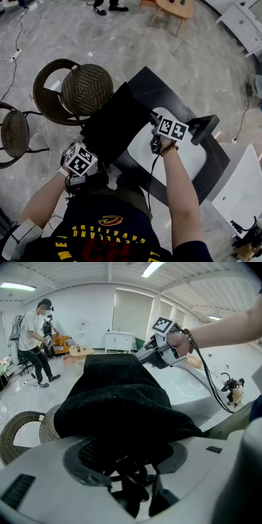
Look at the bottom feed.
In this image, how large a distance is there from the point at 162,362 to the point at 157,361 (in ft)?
0.069

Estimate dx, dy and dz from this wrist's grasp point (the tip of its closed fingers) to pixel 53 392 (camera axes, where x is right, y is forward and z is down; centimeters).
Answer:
(-139.1, 90.1, -5.9)

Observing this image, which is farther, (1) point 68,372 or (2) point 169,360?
(1) point 68,372

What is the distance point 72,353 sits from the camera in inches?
48.95

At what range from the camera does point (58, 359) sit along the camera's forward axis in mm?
1897

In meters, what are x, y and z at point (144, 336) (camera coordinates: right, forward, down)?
(0.670, 3.106, -2.625)

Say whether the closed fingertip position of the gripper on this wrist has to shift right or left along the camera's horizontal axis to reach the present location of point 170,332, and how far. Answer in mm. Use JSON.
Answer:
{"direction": "right", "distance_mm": 131}

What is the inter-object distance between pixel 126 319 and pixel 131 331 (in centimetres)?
51.8

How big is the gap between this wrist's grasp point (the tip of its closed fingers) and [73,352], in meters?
1.915

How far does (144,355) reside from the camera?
27.0 centimetres

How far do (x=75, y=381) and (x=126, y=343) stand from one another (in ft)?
7.732

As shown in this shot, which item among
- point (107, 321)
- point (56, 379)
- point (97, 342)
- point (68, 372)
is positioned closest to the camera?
point (56, 379)

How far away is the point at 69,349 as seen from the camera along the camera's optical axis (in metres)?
1.407

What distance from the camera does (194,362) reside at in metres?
2.252

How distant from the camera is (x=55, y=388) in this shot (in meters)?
1.067

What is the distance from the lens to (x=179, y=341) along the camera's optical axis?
19.0 centimetres

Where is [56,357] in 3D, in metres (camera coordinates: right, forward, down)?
(-2.764, 1.987, -1.341)

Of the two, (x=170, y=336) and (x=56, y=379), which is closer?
(x=170, y=336)

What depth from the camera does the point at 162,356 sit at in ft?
0.761

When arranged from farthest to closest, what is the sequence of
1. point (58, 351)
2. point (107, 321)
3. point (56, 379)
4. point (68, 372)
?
point (107, 321), point (58, 351), point (68, 372), point (56, 379)

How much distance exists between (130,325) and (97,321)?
1.362m

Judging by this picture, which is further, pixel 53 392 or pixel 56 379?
pixel 56 379

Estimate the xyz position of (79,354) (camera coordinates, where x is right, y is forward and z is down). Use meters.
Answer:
(-0.983, 1.213, -0.741)

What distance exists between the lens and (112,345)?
2601mm

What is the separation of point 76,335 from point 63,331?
2.053 feet

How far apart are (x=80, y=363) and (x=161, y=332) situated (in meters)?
2.346
